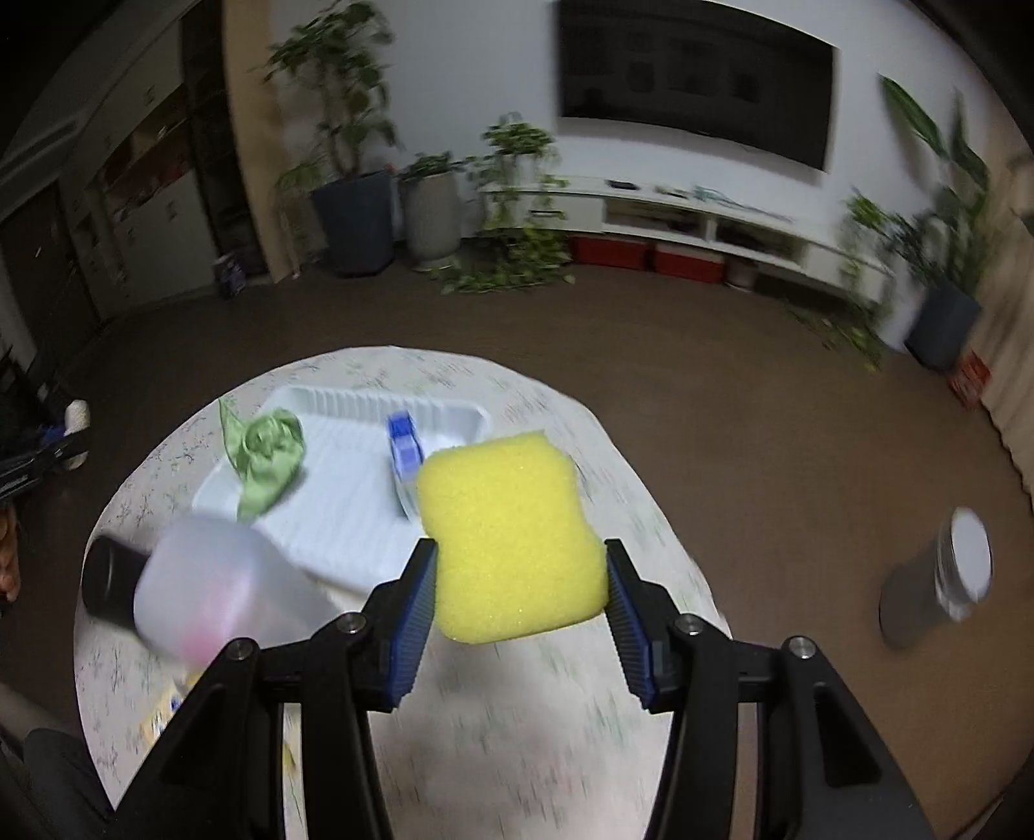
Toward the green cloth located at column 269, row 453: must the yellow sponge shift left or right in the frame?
Left.
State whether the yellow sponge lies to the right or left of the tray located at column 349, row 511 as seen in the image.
Right.
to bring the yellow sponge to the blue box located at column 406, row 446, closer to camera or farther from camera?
Farther.
